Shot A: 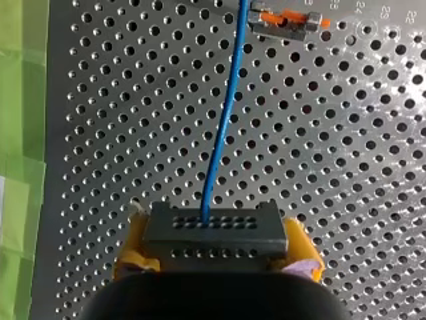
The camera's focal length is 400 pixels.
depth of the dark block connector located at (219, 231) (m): 0.121
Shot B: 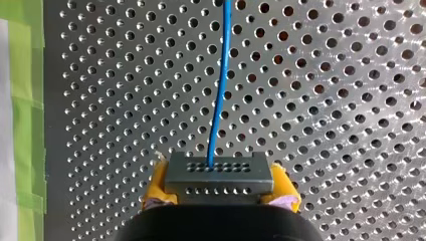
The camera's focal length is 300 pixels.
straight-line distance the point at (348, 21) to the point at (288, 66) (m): 0.057
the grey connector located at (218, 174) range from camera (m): 0.117
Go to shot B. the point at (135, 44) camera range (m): 0.289
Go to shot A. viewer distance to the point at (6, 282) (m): 0.438
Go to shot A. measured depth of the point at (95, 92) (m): 0.365
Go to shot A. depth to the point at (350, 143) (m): 0.353
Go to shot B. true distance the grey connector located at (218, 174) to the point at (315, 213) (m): 0.230
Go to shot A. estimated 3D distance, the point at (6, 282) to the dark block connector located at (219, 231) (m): 0.408
